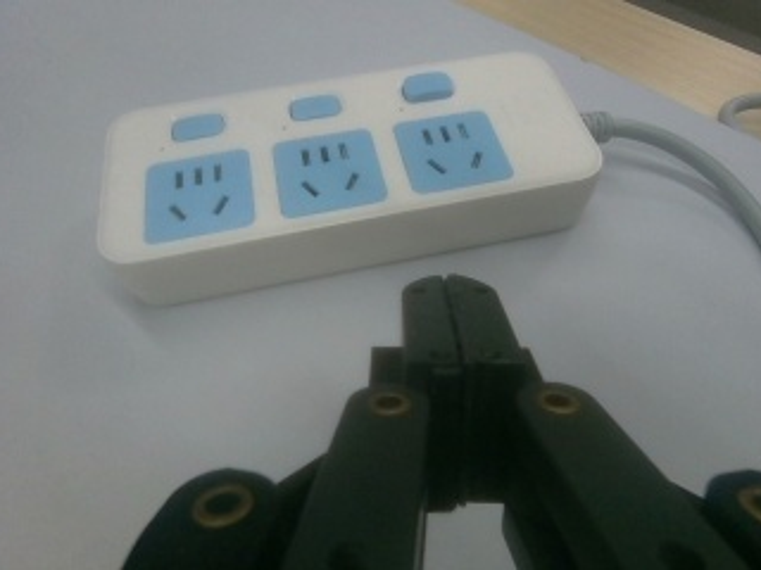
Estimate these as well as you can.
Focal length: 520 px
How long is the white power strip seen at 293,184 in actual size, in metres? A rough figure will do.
0.17 metres.
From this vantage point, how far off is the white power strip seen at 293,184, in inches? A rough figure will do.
7 inches.
